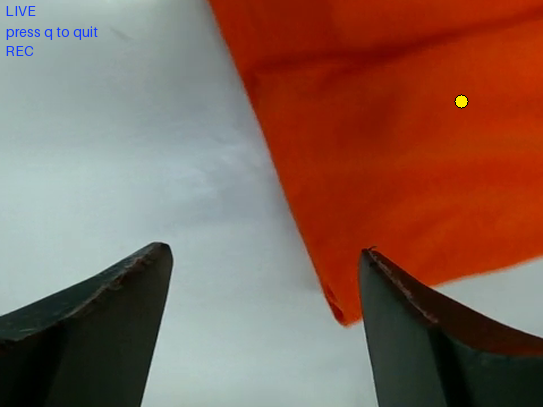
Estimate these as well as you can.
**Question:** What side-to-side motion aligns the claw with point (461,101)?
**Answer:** 8.1cm to the right or so.

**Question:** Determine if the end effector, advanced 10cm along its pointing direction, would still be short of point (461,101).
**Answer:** Nope.

